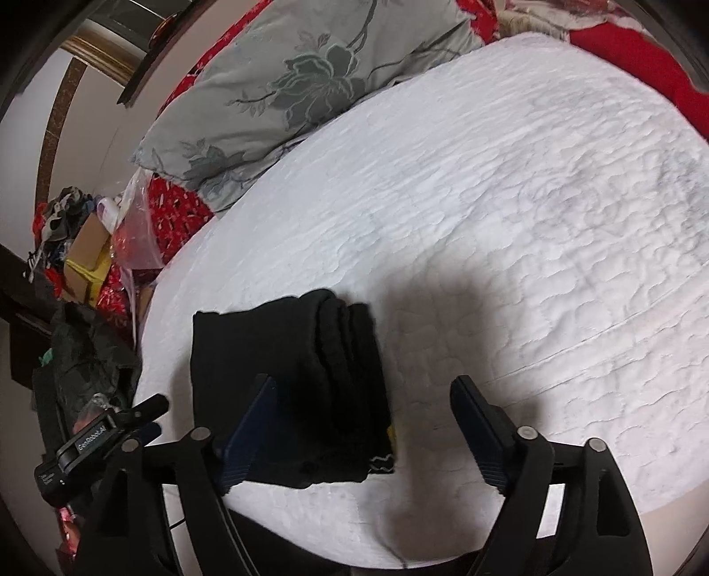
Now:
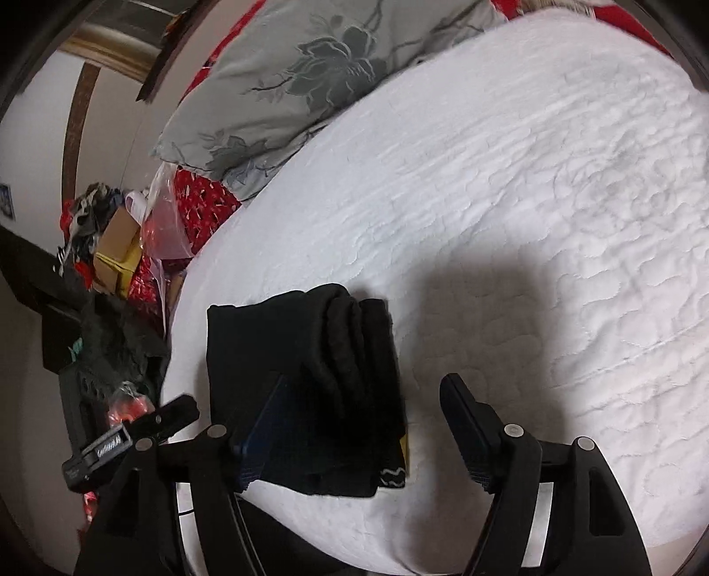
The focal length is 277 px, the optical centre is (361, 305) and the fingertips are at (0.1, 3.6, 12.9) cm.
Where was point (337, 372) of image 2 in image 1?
[328, 368]
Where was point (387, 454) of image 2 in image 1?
[376, 442]
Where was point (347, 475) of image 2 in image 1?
[341, 462]
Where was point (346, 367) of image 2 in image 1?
[337, 363]
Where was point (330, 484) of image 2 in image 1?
[322, 472]
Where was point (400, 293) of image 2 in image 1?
[381, 297]
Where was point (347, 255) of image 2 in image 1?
[329, 263]
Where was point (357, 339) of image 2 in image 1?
[346, 338]
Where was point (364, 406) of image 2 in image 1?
[353, 397]
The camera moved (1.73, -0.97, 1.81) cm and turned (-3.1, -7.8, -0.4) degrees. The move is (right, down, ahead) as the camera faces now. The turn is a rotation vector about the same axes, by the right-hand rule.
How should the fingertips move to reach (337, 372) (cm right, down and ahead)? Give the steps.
Match in image 1: (328, 368)
Lens distortion: small
Corrected for the turn = (328, 368) rotated by (3.1, 7.8, 0.4) degrees = (366, 352)
Parallax in x = 366 - 337 = 29 px
Pixels from centre = 366 - 361 = 5 px
Depth = (focal length × move right - pixels from centre × move ahead) / parallax = (277 × 1.73 - 5 × 1.81) / 29 = (479.21 - 9.05) / 29 = 470.16 / 29 = 16.2 cm
Right of the camera = (x - centre x) × depth / focal length = (337 - 361) × 16.2 / 277 = -1.4 cm
Down from the camera = (y - centre y) × depth / focal length = (372 - 305) × 16.2 / 277 = 3.9 cm
Offset = (right, down, depth) - fingertips = (-1.4, 3.9, 16.2) - (0.1, 3.6, 12.9) = (-1.5, 0.3, 3.3) cm
Between the fingers? no
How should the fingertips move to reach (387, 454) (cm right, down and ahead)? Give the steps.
Match in image 1: (376, 442)
Lens distortion: too large to triangulate
Depth ≈ 14.3 cm
Right of the camera ≈ 1.5 cm
Down from the camera ≈ 8.6 cm
Offset = (right, down, depth) - fingertips = (1.5, 8.6, 14.3) - (0.1, 3.6, 12.9) = (1.4, 5.0, 1.4) cm
Between the fingers? no
